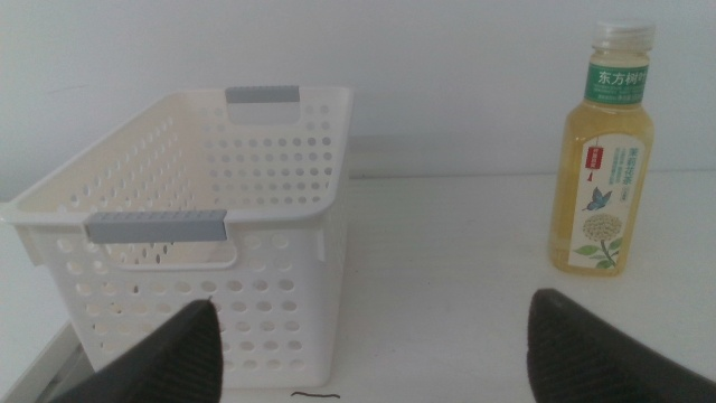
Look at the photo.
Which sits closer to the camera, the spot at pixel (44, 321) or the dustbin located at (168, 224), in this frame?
The dustbin located at (168, 224)
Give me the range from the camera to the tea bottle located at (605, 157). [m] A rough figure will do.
0.39 m
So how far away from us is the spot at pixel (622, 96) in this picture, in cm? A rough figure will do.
37 cm
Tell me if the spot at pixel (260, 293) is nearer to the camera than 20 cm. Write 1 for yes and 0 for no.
0
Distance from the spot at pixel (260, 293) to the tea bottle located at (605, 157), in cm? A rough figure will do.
28 cm
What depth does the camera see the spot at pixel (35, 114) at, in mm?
603 mm
